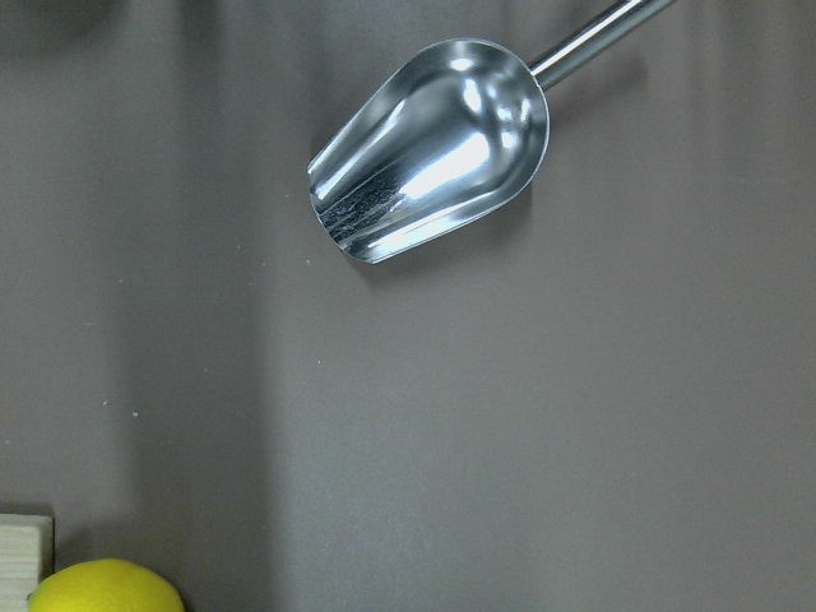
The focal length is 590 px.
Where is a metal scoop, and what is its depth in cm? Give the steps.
Position in the image: (446, 143)
Opposite edges: (430, 47), (541, 158)
Apparent span = sqrt((541 - 430)^2 + (158 - 47)^2) = 157 px
Physical span ≈ 8.6 cm
Depth = focal length * physical span / apparent span = 590 * 8.6 / 157 = 32.3 cm
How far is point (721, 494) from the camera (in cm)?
38.3
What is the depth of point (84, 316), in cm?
35.9
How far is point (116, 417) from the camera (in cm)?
36.2
